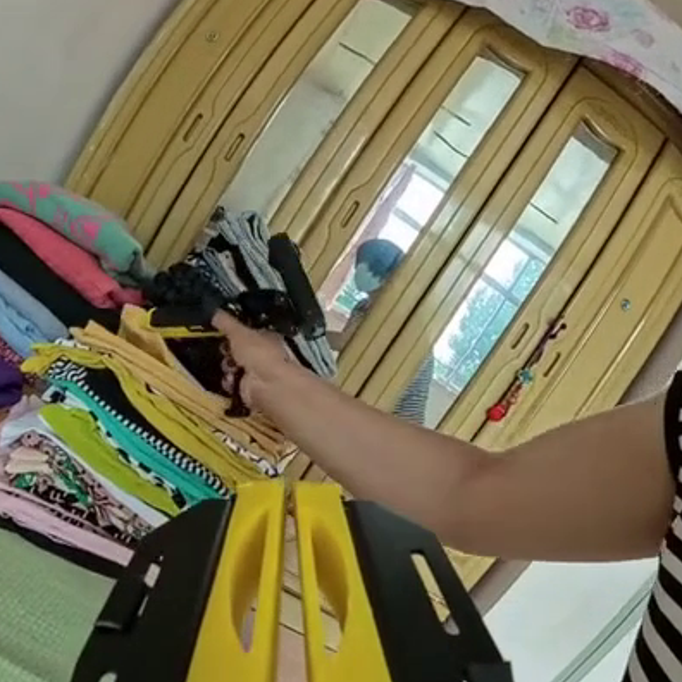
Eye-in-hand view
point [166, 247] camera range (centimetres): 136.1
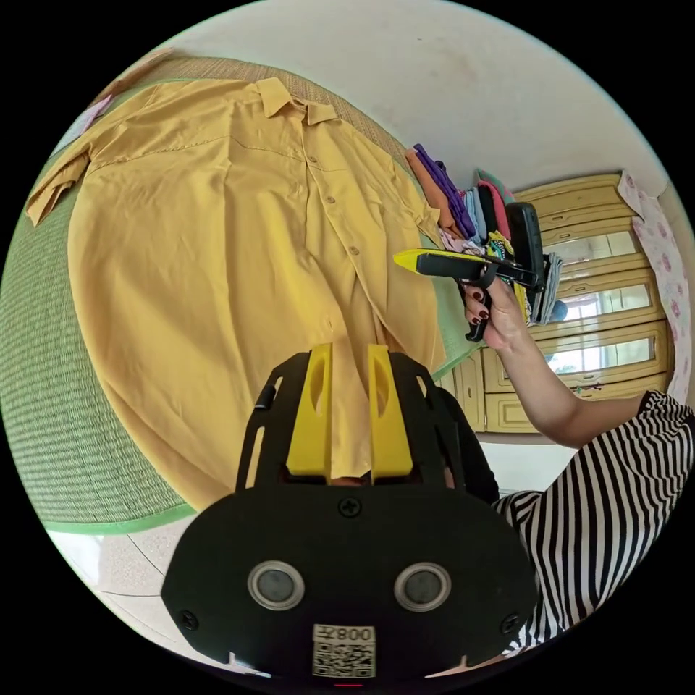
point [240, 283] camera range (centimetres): 17.1
